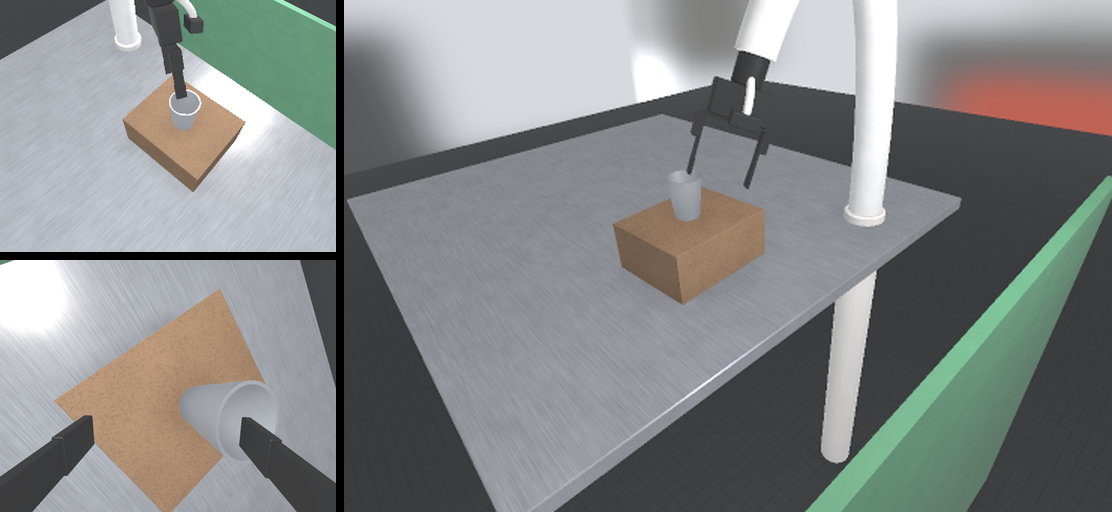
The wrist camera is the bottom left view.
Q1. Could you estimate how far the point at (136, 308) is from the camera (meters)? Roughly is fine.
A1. Approximately 0.26 meters

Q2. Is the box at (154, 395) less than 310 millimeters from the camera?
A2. Yes

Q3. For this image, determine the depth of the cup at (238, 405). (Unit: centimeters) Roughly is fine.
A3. Approximately 16 centimeters

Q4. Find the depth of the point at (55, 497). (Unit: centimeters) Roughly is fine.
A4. Approximately 23 centimeters

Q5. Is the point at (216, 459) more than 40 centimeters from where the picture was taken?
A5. No

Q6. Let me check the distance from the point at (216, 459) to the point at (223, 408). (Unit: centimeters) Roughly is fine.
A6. Approximately 8 centimeters

